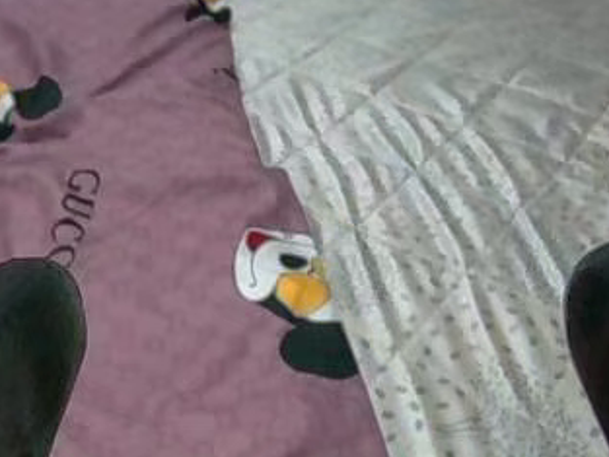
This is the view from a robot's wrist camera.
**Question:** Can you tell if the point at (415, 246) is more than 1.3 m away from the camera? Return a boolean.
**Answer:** false

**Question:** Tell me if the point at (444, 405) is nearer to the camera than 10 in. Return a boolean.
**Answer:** false

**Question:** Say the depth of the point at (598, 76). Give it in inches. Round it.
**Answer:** 33 in or so.

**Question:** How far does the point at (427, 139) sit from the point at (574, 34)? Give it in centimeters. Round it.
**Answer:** roughly 30 cm

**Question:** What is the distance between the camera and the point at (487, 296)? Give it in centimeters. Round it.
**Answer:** It's roughly 57 cm from the lens.

